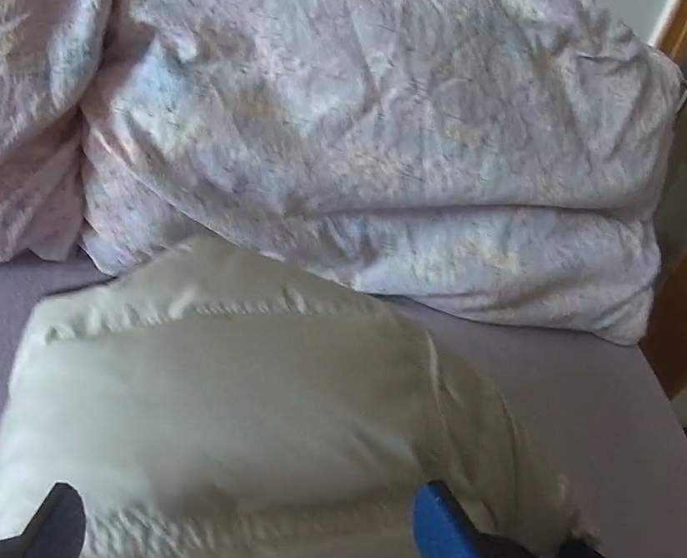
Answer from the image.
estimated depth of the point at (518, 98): 372 mm
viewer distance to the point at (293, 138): 340 mm
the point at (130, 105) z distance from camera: 305 mm
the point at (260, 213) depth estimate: 362 mm
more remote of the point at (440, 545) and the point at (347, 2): The point at (347, 2)
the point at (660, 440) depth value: 446 mm
